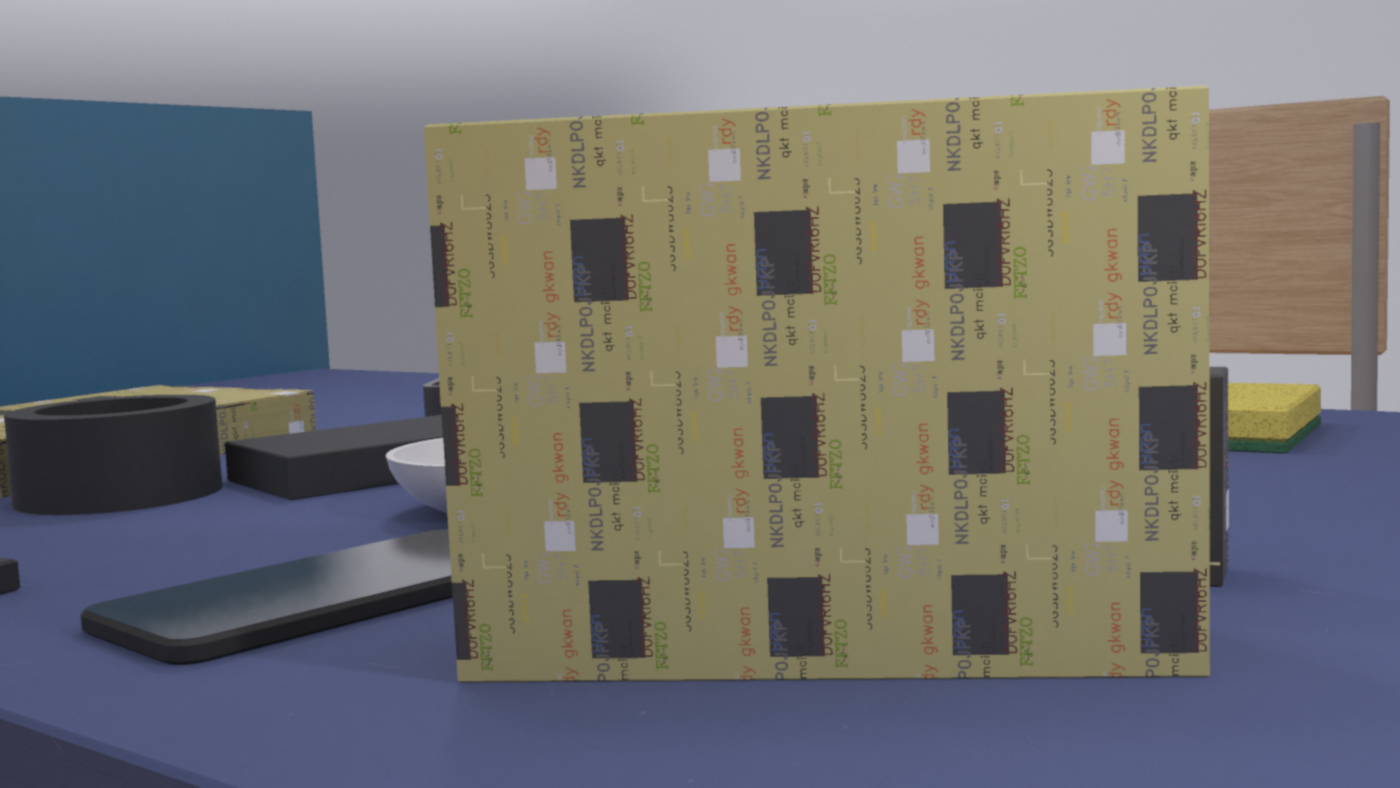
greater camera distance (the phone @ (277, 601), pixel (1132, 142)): the phone @ (277, 601)
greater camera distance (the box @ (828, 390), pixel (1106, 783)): the box @ (828, 390)
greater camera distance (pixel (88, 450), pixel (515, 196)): pixel (88, 450)
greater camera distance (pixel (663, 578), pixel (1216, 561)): pixel (1216, 561)
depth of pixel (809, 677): 0.410 meters
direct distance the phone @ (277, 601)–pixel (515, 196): 0.180 meters
